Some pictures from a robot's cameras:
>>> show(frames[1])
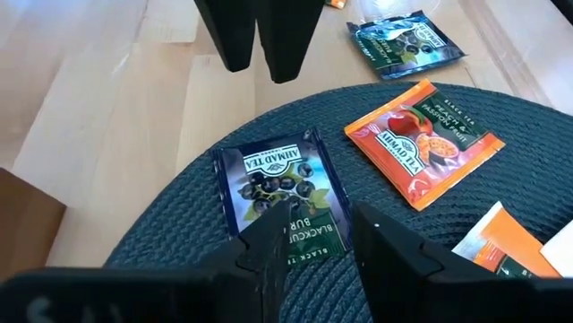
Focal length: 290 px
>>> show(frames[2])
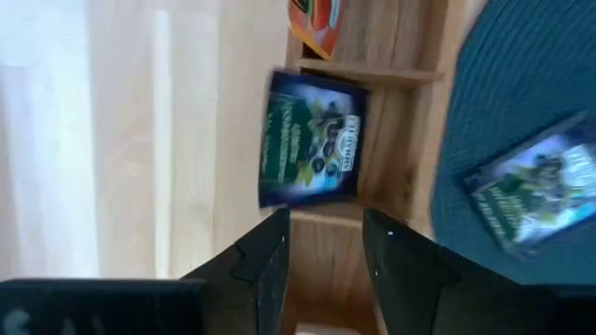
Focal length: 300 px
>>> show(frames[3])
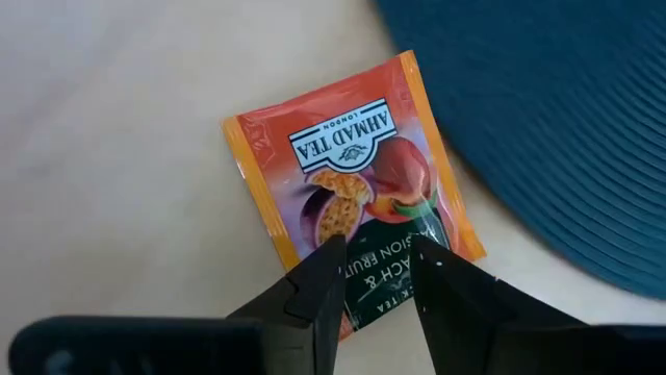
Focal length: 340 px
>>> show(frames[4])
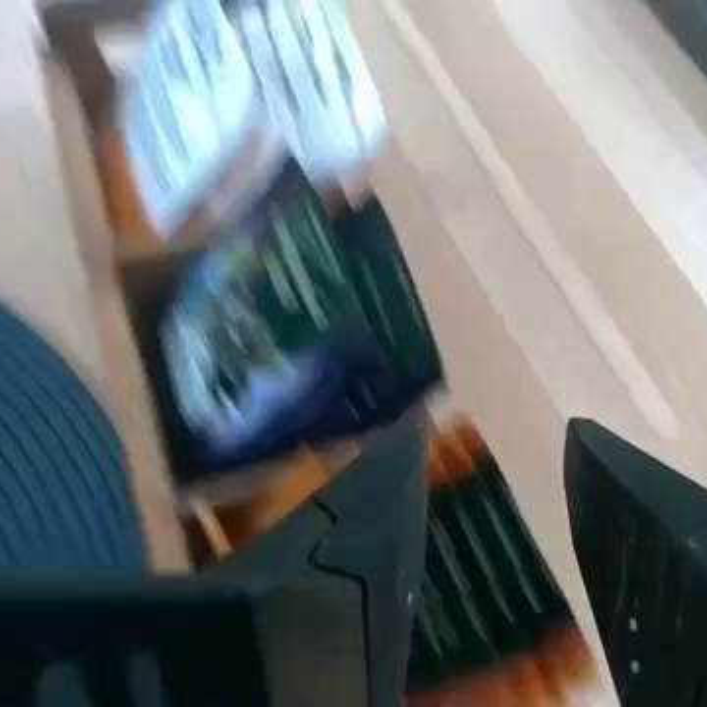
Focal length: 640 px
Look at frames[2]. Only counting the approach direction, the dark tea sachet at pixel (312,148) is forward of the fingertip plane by 0.056 meters.
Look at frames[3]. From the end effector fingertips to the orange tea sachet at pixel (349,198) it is 0.018 meters.
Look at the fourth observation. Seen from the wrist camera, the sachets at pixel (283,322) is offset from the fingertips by 0.052 meters left.
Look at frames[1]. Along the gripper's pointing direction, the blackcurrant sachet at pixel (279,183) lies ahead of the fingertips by 0.049 meters.
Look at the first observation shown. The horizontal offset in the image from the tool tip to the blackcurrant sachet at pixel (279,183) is 0.015 meters left.
